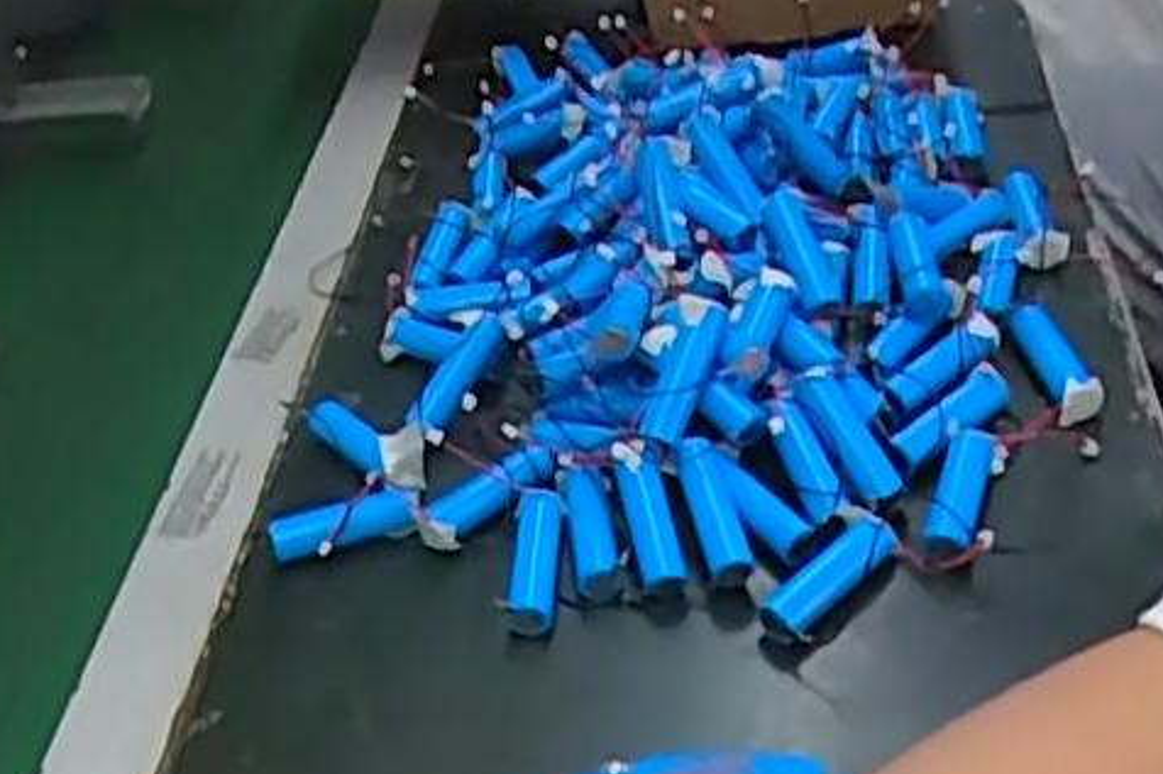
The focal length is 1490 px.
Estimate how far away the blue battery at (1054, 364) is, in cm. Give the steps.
Edges: (1022, 302), (1089, 421)
True size ≈ 4.8 cm
Size in pixels = √((1089 - 1022)² + (421 - 302)²) = 137 px
Distance from the camera = focal length · true size / size in pixels = 1490 · 4.8 / 137 = 52.2 cm
